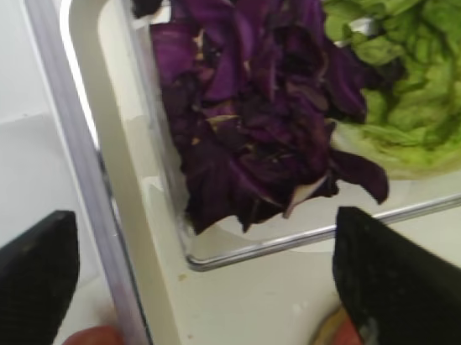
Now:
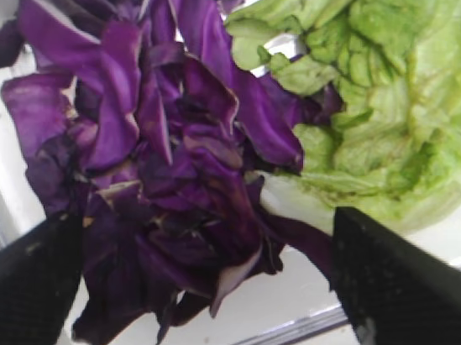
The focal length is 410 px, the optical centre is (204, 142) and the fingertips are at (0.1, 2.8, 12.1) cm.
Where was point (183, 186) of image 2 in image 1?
[272, 123]
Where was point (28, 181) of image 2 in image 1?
[163, 103]
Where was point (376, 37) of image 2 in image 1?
[442, 27]
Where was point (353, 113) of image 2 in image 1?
[412, 82]
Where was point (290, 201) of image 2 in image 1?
[352, 143]
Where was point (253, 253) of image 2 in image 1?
[320, 177]
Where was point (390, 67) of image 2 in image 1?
[445, 51]
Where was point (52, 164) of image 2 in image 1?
[183, 92]
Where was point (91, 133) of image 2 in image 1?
[207, 74]
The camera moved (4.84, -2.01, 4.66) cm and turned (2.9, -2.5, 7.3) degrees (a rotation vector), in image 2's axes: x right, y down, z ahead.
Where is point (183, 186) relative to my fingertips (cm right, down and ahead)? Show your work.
Match in image 1: (272, 123)
Lens distortion: small
With the camera's turn undone = (272, 123) rotated by (-2.9, 2.5, -7.3) degrees = (289, 134)
Parallax in x = 289 - 183 = 106 px
Pixels from centre = 289 - 204 = 85 px
Depth = (focal length * move right - pixels from centre * move ahead) / parallax = (410 * 4.84 - 85 * 4.66) / 106 = (1984.4 - 396.1) / 106 = 1588.3 / 106 = 15.0 cm
Right of the camera = (x - centre x) * depth / focal length = (183 - 204) * 15.0 / 410 = -0.8 cm
Down from the camera = (y - centre y) * depth / focal length = (186 - 142) * 15.0 / 410 = 1.6 cm
Offset = (right, down, depth) - fingertips = (-0.8, 1.6, 15.0) - (0.1, 2.8, 12.1) = (-0.9, -1.2, 2.9) cm
If I closed now, would that point be between the fingertips? no
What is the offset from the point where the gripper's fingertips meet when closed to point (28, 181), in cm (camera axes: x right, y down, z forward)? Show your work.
Match in image 1: (163, 103)
Lens distortion: small
With the camera's turn undone = (163, 103) rotated by (-2.9, 2.5, -7.3) degrees = (178, 128)
Parallax in x = 178 - 28 = 150 px
Pixels from centre = 178 - 204 = -26 px
Depth = (focal length * move right - pixels from centre * move ahead) / parallax = (410 * 4.84 - (-26) * 4.66) / 150 = (1984.4 - (-121.16)) / 150 = 2105.56 / 150 = 14.0 cm
Right of the camera = (x - centre x) * depth / focal length = (28 - 204) * 14.0 / 410 = -6.0 cm
Down from the camera = (y - centre y) * depth / focal length = (181 - 142) * 14.0 / 410 = 1.3 cm
Offset = (right, down, depth) - fingertips = (-6.0, 1.3, 14.0) - (0.1, 2.8, 12.1) = (-6.1, -1.5, 1.9) cm
If I closed now, would that point be between the fingertips? no
